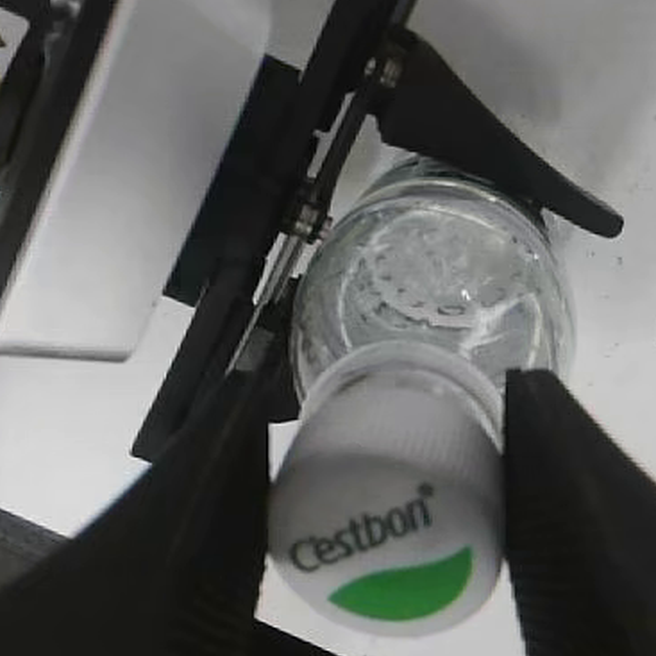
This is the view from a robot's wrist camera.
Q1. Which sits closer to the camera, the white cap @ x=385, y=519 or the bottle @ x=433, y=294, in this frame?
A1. The white cap

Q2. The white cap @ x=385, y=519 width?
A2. 0.028 meters

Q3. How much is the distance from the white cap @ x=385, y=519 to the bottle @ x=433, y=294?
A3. 0.070 meters

